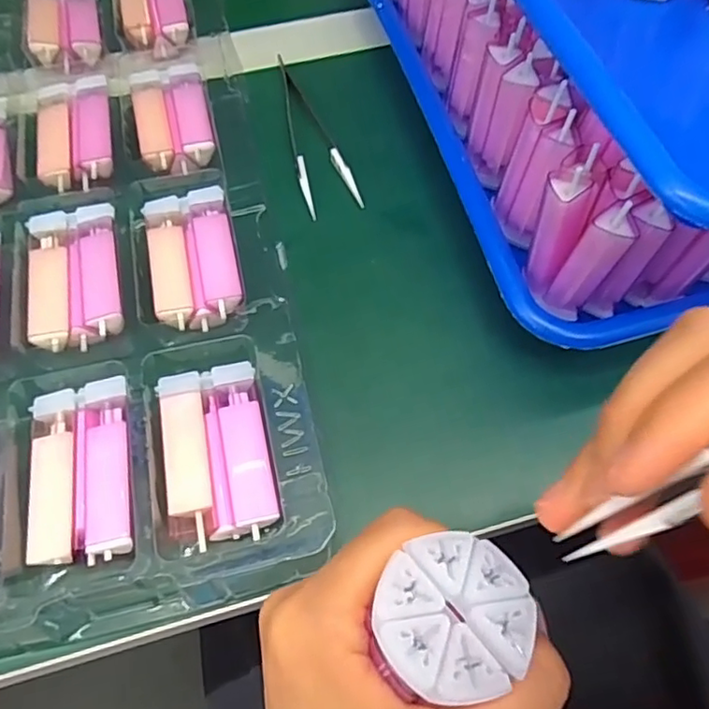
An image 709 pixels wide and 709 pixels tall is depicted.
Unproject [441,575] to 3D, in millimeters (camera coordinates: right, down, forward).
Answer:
(22, 56, 150)

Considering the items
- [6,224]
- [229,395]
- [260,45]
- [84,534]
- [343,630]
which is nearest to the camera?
[343,630]

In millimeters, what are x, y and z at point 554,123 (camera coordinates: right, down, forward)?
(83, -96, 246)

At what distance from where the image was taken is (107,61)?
35.7cm

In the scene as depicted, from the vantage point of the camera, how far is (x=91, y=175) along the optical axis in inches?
12.11

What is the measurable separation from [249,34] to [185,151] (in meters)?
0.123

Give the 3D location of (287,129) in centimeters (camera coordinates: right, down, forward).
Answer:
(-3.7, -12.6, 33.2)

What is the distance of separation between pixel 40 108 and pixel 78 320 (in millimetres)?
145

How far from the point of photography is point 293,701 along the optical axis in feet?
0.498

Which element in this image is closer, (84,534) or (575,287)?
(84,534)

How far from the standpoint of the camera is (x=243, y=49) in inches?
14.85

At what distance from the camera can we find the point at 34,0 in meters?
0.362

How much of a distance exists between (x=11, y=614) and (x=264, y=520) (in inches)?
3.50

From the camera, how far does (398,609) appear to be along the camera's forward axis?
14.5 centimetres

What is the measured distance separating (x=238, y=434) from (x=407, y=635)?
119 millimetres

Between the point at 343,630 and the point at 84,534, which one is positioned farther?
the point at 84,534

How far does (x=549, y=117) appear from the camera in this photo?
249mm

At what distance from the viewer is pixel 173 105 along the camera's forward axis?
32.8 centimetres

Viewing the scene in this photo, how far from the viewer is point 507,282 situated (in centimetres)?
26.0

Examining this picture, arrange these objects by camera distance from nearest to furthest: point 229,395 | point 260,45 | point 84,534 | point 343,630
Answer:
point 343,630 < point 84,534 < point 229,395 < point 260,45

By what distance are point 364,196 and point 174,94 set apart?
0.124 m

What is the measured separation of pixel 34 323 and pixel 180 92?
0.157 metres

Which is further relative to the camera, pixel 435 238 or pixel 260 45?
pixel 260 45
